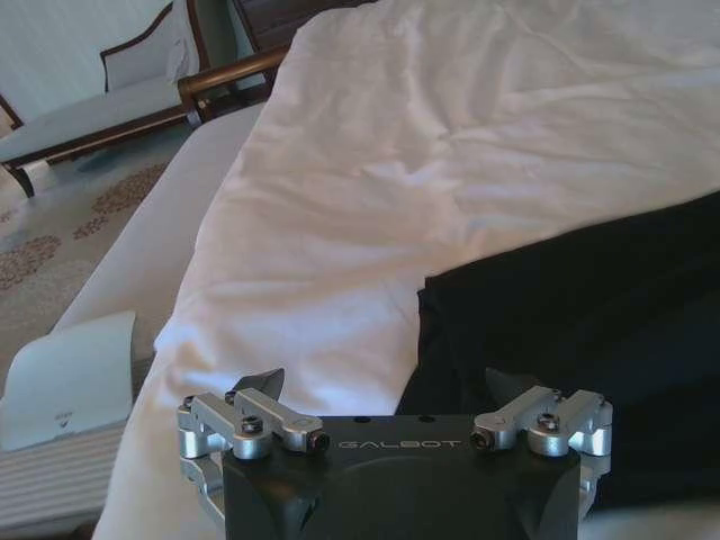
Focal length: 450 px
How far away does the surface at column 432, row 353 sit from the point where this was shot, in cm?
I'd say 28cm.
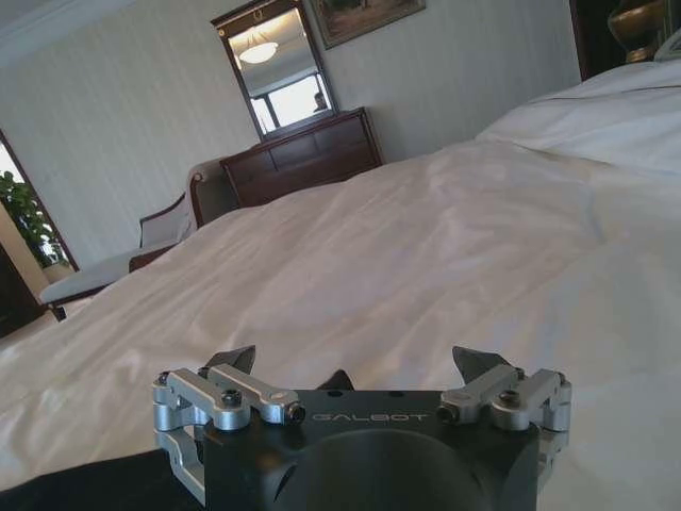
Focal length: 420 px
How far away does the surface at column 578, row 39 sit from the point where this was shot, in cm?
I'd say 282cm.
